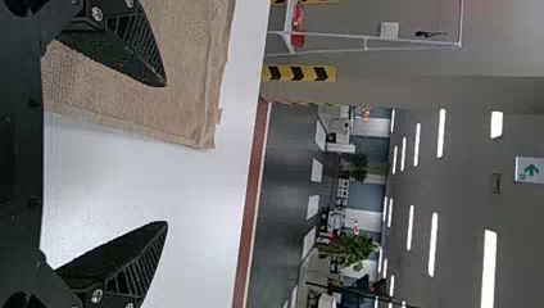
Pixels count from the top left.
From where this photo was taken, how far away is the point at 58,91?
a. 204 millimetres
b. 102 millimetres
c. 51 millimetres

a. 204 millimetres

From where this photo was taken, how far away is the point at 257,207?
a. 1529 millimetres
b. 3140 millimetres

b. 3140 millimetres

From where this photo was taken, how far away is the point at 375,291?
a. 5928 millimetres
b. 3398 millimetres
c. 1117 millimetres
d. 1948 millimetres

a. 5928 millimetres

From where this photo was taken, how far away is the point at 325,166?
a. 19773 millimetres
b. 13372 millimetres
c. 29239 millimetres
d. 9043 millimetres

d. 9043 millimetres

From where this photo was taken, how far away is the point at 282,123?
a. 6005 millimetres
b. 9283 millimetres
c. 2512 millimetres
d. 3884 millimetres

d. 3884 millimetres

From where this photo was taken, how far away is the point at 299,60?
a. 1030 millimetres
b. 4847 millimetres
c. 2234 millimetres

c. 2234 millimetres

